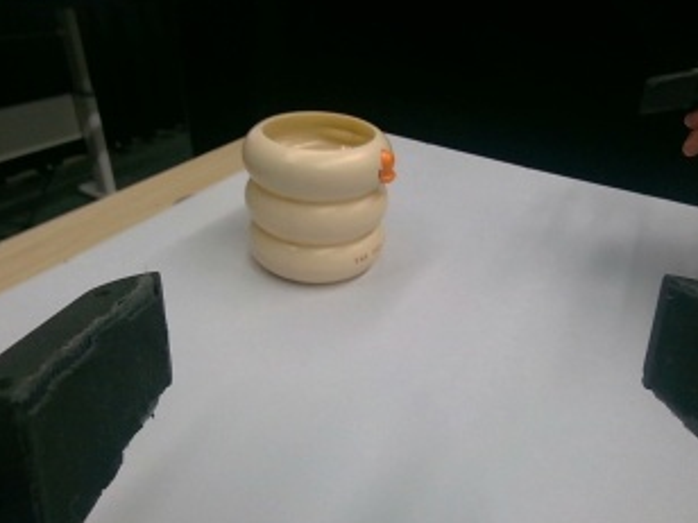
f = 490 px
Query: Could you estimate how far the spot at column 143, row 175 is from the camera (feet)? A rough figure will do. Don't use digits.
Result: seven feet
